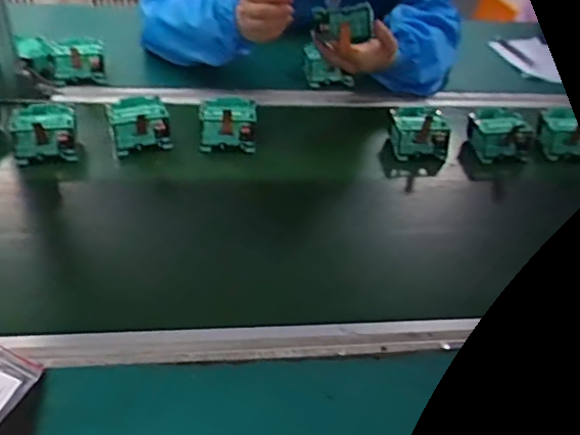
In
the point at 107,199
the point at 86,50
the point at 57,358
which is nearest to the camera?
the point at 57,358

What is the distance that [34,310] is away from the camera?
0.698 meters

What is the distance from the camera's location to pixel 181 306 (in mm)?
729

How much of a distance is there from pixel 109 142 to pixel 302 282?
11.83 inches

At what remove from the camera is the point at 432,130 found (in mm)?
774

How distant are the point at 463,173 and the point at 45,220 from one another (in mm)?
530

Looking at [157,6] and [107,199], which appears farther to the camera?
[157,6]

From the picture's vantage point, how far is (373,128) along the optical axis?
812mm

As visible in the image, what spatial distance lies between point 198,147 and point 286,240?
0.169m

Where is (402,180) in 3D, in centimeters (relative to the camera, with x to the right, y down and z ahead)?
(14.3, -4.7, 73.6)

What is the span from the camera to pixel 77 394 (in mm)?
477

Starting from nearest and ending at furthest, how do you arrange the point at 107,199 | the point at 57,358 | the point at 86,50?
the point at 57,358 < the point at 107,199 < the point at 86,50

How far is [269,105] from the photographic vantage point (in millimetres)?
842

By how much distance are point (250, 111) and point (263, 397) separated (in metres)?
0.397

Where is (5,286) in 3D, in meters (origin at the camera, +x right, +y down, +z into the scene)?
(-0.334, 0.081, 0.685)

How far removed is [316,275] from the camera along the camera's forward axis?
711 mm

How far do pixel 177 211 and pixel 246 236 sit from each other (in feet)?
0.295

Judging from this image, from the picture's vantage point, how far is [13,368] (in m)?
0.488

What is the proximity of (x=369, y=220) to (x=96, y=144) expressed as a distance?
35.4cm

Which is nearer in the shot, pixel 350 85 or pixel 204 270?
pixel 204 270

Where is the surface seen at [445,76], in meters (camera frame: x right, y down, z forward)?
(0.248, -0.226, 0.929)

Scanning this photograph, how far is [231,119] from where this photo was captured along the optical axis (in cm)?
75.2

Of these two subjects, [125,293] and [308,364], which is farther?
[125,293]
